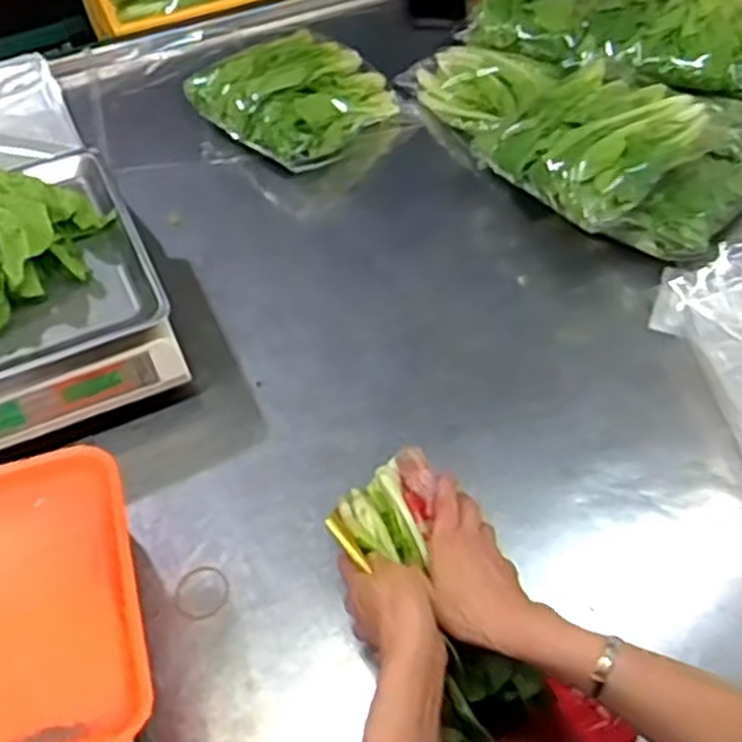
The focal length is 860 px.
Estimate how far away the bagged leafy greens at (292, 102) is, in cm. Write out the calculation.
Opposite edges: (232, 140), (356, 51)
Actual size ≈ 18.2 cm
Size in pixels = √((356 − 232)² + (140 − 51)²) = 153 px
Depth = focal length × actual size / size in pixels = 860 × 18.2 / 153 = 102.3 cm
